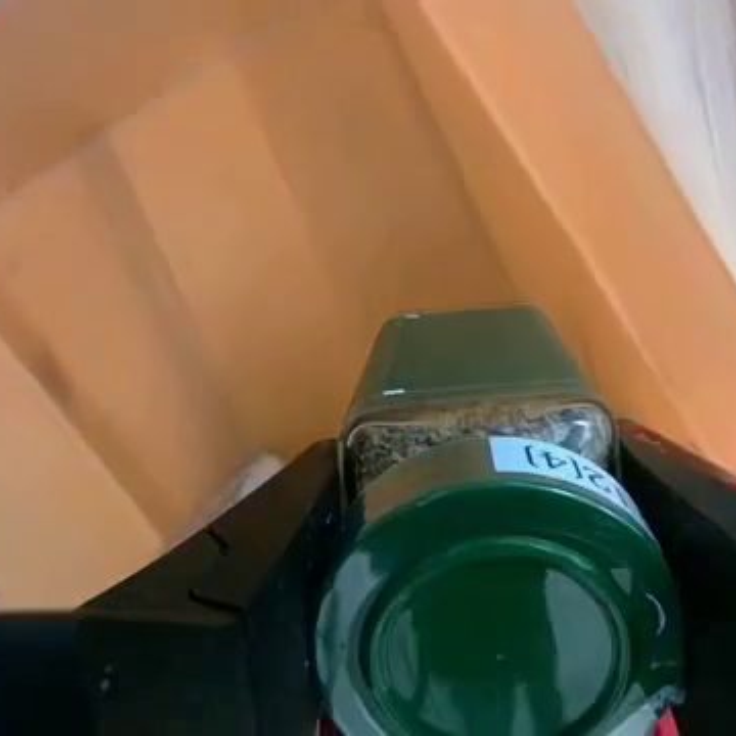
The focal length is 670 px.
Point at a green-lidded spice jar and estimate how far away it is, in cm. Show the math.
Position in the image: (501, 616)
Edge pixels: (330, 585), (673, 585)
Span in pixels = 673 - 330 = 343 px
True span ≈ 4.0 cm
Distance = focal length · true span / span in pixels = 670 · 4.0 / 343 = 7.8 cm
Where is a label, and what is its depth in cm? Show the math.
Position in the image: (520, 456)
Edge pixels: (488, 443), (631, 499)
Span in pixels = √((631 - 488)² + (499 - 443)²) = 154 px
True span ≈ 1.9 cm
Distance = focal length · true span / span in pixels = 670 · 1.9 / 154 = 8.3 cm
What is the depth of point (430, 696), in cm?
7.6
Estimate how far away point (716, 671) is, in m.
0.080
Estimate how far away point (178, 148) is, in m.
0.206
